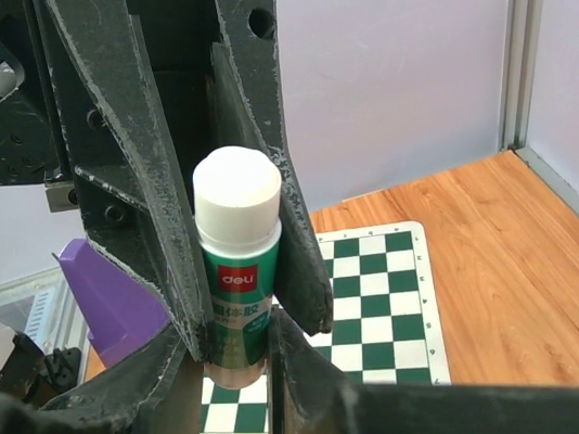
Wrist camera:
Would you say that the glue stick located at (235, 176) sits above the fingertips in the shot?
yes
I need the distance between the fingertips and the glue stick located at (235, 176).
approx. 2.7 in
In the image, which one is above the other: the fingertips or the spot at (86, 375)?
the fingertips
